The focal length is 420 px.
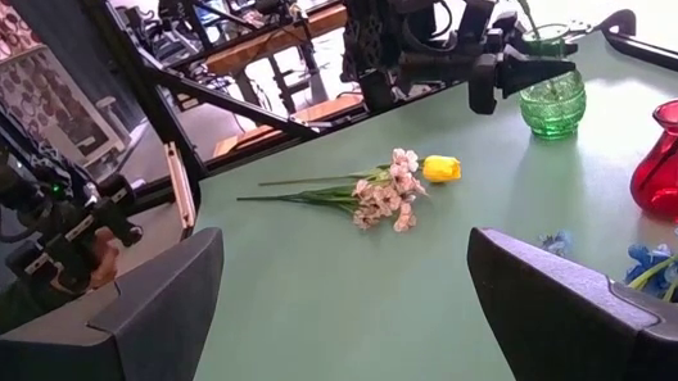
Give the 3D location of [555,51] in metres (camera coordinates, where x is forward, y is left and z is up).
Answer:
(0.514, -0.261, 0.168)

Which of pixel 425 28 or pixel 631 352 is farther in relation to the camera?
pixel 425 28

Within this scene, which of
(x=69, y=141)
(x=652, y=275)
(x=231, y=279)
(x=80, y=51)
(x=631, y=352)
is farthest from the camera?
(x=80, y=51)

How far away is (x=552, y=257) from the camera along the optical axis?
8.9cm

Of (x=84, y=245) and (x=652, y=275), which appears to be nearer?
(x=652, y=275)

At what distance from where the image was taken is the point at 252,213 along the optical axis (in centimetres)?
63.5

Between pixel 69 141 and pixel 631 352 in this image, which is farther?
pixel 69 141

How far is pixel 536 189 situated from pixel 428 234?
0.430 ft

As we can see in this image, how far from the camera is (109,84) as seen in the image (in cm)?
343.2

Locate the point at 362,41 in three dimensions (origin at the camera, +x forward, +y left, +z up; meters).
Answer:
(0.643, -0.036, 0.231)

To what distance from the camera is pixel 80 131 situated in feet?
8.769

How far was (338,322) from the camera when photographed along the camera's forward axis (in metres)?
0.422

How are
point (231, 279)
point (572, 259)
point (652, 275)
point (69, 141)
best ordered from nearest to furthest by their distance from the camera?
point (652, 275), point (572, 259), point (231, 279), point (69, 141)

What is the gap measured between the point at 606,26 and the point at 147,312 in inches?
33.14

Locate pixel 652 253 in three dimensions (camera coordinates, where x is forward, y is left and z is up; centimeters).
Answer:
(29.1, -21.0, -4.2)

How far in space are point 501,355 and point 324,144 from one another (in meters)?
0.460

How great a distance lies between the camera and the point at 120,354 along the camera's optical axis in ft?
0.194

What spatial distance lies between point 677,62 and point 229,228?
2.164 feet

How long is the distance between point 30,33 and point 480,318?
429.3cm

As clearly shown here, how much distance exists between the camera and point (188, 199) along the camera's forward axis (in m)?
0.684

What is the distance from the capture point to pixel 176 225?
0.697m

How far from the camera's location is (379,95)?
72.3cm

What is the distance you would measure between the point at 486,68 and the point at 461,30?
8.4cm
